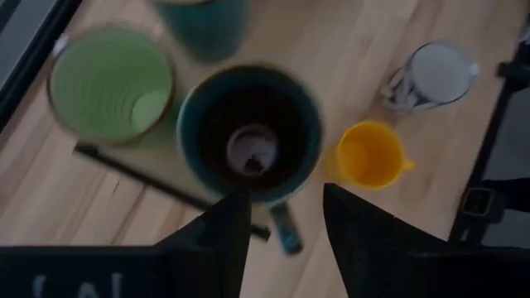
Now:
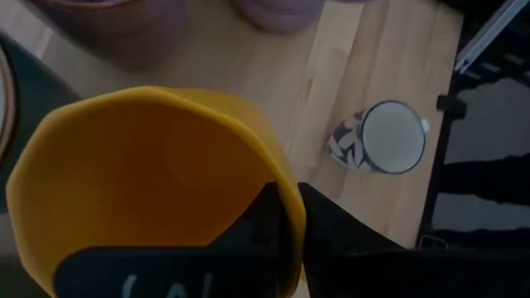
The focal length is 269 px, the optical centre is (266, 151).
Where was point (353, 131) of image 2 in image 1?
[402, 68]
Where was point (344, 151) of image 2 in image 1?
[393, 88]
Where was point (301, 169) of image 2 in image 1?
[352, 112]
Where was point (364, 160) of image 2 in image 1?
[411, 91]
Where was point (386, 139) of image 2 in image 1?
[432, 73]
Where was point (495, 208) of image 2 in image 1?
out of view
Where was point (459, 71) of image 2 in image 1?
[524, 42]
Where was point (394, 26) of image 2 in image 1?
out of view
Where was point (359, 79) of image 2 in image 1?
[416, 42]
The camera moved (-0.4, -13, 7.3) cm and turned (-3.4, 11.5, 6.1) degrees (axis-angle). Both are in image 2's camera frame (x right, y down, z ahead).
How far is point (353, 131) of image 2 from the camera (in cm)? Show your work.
Match in image 1: (402, 68)
Lens distortion: small
Corrected for the turn = (402, 68) rotated by (3.4, -11.5, -6.1) degrees = (332, 46)
Shift in y = 46 − 131 = -85 px
Pixels from centre = 46 − 151 = -105 px
Depth = (focal length × move down − pixels from centre × move ahead) ÷ shift = (269 × (-13) − (-105) × 7.3) ÷ (-85) = (-3497 − (-766.5)) ÷ (-85) = -2730.5 ÷ (-85) = 32.1 cm
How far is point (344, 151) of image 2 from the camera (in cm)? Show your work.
Match in image 1: (393, 88)
Lens distortion: small
Corrected for the turn = (393, 88) rotated by (3.4, -11.5, -6.1) degrees = (326, 66)
Shift in y = 66 − 151 = -85 px
Pixels from centre = 66 − 151 = -85 px
Depth = (focal length × move down − pixels from centre × move ahead) ÷ shift = (269 × (-13) − (-85) × 7.3) ÷ (-85) = (-3497 − (-620.5)) ÷ (-85) = -2876.5 ÷ (-85) = 33.8 cm
